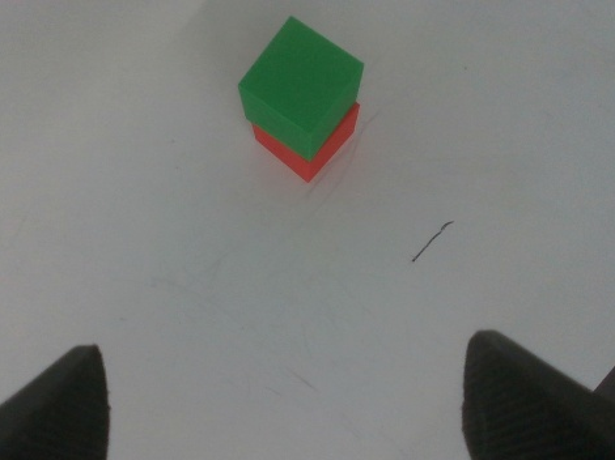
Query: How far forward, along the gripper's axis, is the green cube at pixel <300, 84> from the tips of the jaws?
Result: ~0.219 m
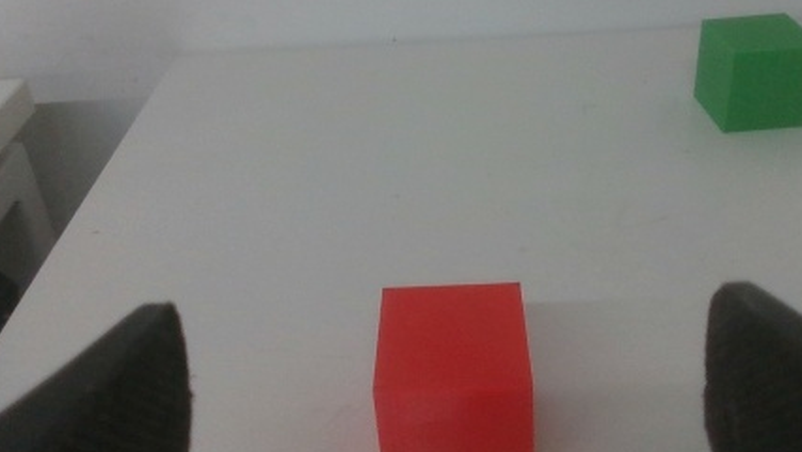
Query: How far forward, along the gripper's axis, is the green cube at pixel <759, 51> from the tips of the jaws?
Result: ~0.357 m
